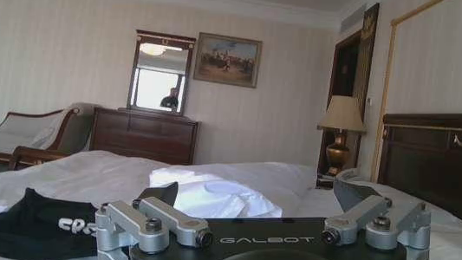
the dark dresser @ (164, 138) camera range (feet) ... 12
